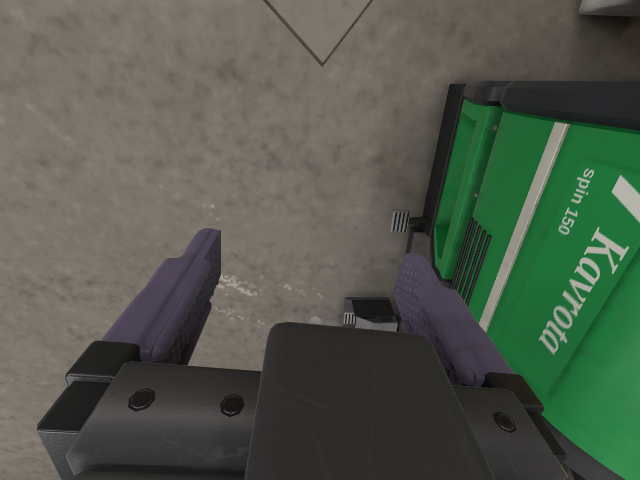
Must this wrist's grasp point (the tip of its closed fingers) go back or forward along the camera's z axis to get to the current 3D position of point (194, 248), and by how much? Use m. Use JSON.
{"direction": "back", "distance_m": 0.031}

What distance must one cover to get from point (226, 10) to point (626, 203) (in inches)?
41.08

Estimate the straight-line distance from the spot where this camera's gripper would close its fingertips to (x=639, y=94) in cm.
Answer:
44.0

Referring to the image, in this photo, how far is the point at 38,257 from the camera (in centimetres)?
124.9

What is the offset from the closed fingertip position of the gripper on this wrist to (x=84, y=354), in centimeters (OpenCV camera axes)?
(-5.6, 1.6, -8.3)

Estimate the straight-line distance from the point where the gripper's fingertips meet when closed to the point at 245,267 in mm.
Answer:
1201

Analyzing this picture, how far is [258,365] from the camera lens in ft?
5.297

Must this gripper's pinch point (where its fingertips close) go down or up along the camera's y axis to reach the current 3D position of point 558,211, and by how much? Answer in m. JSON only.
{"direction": "up", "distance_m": 0.055}

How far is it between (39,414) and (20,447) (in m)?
0.434

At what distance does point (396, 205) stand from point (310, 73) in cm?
57.4

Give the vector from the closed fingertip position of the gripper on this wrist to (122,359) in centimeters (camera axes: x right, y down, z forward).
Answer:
(-4.6, 1.8, -8.3)

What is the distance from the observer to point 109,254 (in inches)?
49.38

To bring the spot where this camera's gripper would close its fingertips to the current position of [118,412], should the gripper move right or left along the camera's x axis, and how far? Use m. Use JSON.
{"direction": "left", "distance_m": 0.035}

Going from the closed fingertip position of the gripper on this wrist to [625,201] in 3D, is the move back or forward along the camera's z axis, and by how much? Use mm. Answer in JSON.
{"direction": "forward", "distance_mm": 200}

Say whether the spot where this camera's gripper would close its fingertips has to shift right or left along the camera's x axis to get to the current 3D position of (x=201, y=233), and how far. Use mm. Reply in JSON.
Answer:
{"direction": "left", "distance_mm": 52}

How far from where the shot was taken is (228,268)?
4.292 ft

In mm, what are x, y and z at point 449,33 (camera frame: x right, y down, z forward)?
(403, -643, 921)

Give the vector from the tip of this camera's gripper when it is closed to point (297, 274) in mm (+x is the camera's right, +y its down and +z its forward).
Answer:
(-98, 143, 1178)

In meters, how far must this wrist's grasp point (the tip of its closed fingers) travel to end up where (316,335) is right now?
0.105

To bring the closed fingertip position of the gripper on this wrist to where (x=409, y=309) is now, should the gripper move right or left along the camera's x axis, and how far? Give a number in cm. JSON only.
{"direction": "right", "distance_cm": 4.7}
